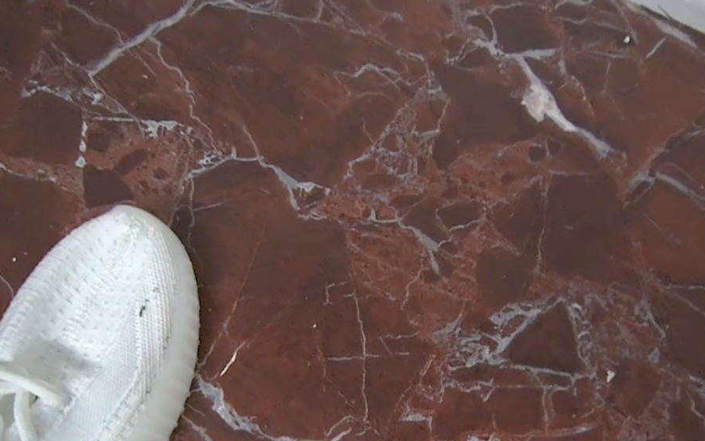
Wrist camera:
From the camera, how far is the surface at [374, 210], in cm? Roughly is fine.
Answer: 32
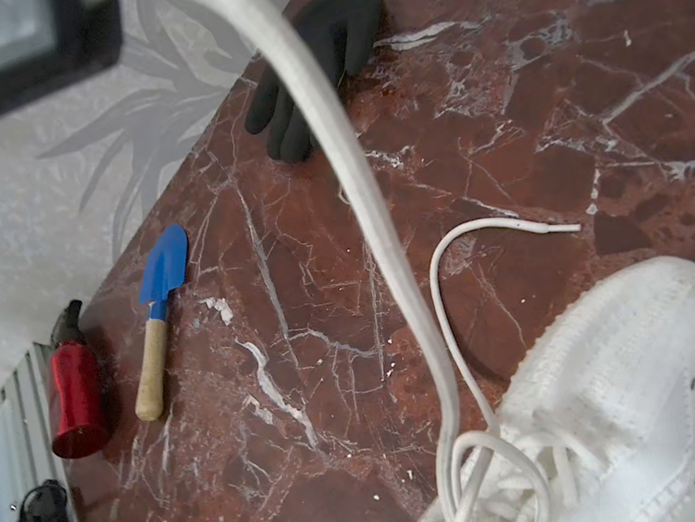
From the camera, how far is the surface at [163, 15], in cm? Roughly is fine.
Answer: 55
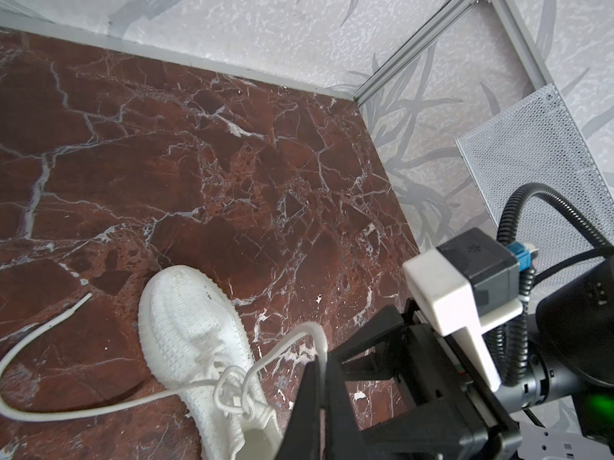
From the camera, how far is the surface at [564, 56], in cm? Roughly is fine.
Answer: 48
